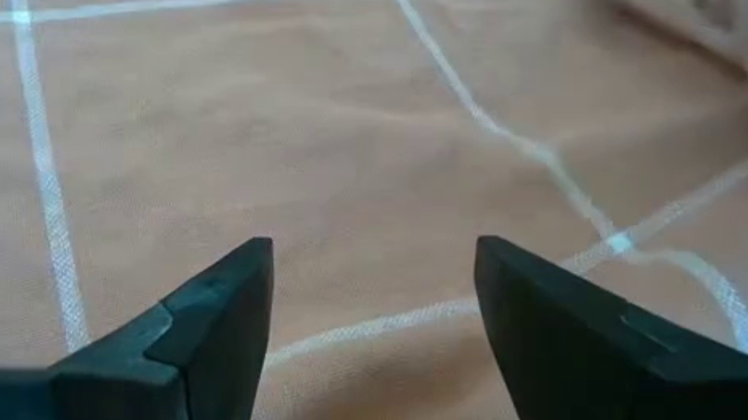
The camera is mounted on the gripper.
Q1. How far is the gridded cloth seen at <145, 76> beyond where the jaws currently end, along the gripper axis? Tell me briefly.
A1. 11.2 cm ahead.

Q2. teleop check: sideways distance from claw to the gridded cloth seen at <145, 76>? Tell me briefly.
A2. It's 8.4 cm to the left.

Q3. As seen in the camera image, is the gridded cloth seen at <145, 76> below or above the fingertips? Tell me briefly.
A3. In the camera image, the gridded cloth seen at <145, 76> is above the fingertips.

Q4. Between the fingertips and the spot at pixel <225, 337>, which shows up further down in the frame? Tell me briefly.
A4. In the frame, the spot at pixel <225, 337> appears further down.

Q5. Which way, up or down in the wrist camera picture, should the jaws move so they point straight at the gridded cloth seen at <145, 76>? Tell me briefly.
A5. Go up to aim at the gridded cloth seen at <145, 76>.

